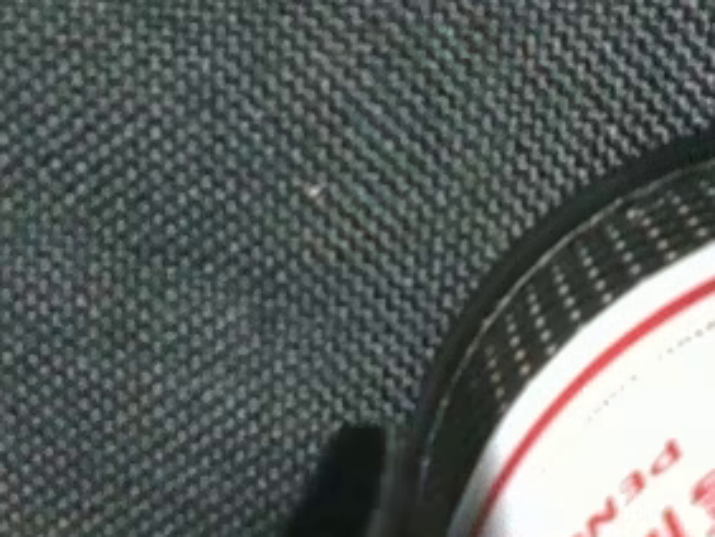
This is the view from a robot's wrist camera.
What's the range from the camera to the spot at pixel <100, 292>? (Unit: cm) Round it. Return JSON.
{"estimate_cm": 17}
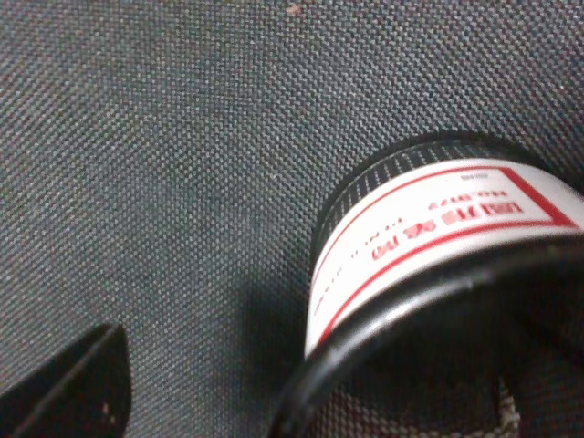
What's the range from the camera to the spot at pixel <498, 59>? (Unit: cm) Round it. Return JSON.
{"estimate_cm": 15}
